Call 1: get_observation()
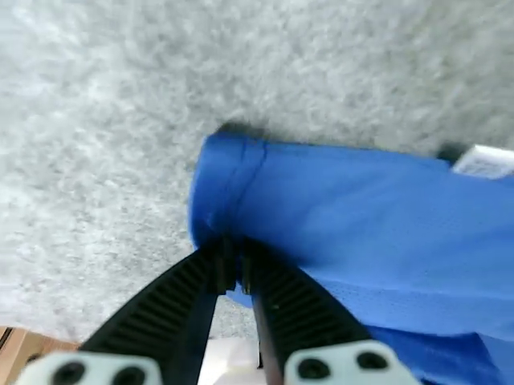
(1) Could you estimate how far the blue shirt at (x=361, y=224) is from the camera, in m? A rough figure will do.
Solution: 0.12
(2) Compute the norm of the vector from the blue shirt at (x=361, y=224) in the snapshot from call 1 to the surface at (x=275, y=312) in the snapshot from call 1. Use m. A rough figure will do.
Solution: 0.05
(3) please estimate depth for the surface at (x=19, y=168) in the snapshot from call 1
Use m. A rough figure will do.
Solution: 0.11
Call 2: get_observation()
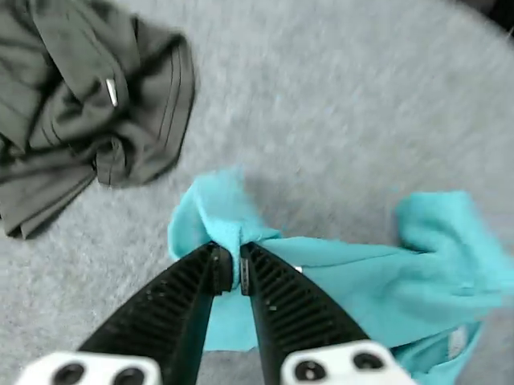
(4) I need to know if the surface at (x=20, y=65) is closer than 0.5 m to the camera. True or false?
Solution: true
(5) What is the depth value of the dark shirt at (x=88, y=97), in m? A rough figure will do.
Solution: 0.29
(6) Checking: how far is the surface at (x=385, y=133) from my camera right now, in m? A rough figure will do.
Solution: 0.33
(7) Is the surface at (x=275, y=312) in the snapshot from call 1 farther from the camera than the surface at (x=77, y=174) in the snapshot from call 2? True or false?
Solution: false
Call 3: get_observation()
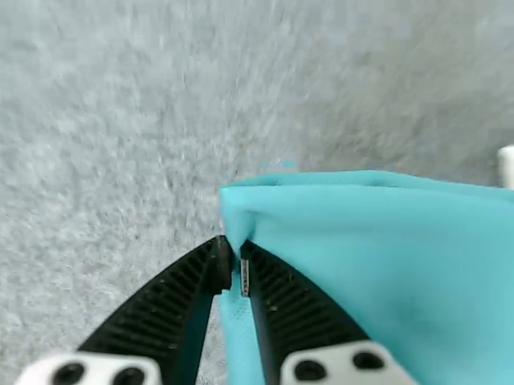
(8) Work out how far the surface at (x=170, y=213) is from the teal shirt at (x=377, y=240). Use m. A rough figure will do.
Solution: 0.13
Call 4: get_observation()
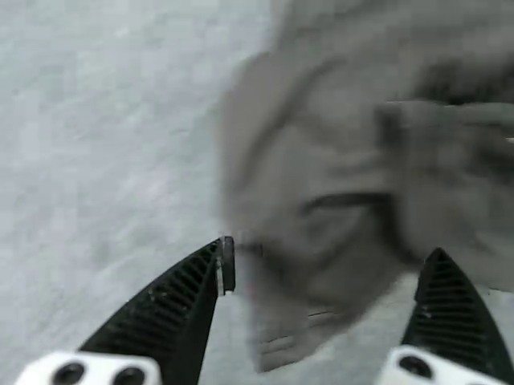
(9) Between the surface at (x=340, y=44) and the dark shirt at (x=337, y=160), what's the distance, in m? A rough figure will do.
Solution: 0.06
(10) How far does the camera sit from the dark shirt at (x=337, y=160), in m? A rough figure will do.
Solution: 0.17
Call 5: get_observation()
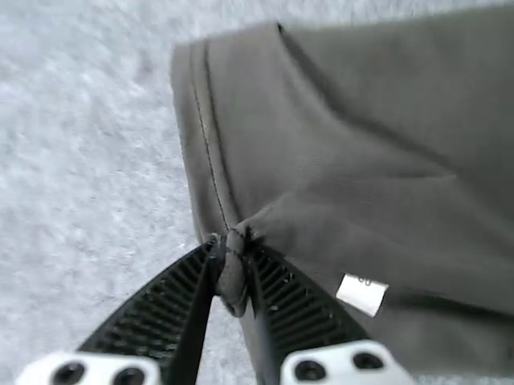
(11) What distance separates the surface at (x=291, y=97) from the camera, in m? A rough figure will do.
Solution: 0.17
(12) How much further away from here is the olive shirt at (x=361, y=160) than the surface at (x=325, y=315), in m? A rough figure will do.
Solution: 0.07
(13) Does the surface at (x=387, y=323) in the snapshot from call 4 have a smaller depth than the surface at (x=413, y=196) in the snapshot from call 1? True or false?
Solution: false
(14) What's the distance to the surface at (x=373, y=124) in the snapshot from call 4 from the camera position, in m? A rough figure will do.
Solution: 0.17
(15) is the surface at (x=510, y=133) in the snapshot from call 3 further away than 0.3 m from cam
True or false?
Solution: false
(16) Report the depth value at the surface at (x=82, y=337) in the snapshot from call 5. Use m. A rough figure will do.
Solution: 0.22
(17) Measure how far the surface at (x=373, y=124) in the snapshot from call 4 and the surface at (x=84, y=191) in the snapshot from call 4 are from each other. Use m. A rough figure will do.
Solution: 0.14
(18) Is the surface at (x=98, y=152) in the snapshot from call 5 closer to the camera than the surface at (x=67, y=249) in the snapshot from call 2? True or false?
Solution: true
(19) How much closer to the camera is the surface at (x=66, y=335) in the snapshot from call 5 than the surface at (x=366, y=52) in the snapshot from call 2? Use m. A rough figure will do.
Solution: 0.12
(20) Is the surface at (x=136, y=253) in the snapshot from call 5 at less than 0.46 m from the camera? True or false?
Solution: true
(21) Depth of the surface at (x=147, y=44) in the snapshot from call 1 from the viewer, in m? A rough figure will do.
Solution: 0.09
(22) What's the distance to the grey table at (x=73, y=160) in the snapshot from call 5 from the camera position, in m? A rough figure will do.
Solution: 0.22
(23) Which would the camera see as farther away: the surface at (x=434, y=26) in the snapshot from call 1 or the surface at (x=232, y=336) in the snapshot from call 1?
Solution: surface at (x=232, y=336) in the snapshot from call 1
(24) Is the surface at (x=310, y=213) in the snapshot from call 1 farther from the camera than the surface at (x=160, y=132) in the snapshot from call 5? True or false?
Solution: false
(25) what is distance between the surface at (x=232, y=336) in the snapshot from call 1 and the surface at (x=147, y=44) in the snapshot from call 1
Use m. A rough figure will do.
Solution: 0.16
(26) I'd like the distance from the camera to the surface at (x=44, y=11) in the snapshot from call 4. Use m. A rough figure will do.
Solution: 0.18
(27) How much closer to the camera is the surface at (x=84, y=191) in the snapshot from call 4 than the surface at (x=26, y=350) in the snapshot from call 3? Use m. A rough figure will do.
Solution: 0.04
